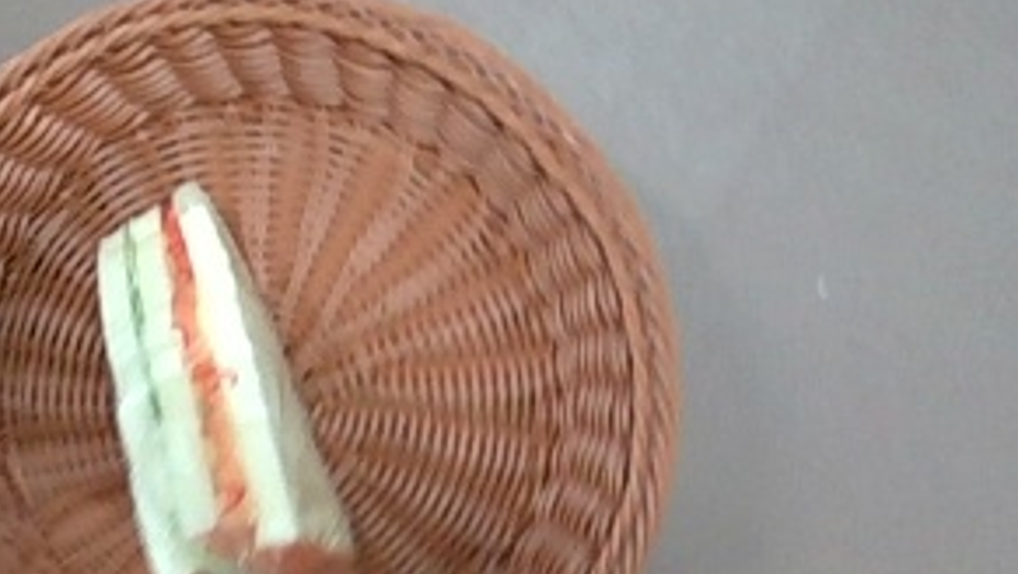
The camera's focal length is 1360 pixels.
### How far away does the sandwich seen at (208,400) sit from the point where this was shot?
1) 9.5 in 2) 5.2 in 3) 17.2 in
3) 17.2 in

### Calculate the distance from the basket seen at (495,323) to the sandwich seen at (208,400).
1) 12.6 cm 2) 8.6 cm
1) 12.6 cm

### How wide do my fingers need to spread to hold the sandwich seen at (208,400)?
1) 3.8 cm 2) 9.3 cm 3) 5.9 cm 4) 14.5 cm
3) 5.9 cm

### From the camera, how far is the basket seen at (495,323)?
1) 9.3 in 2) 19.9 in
2) 19.9 in

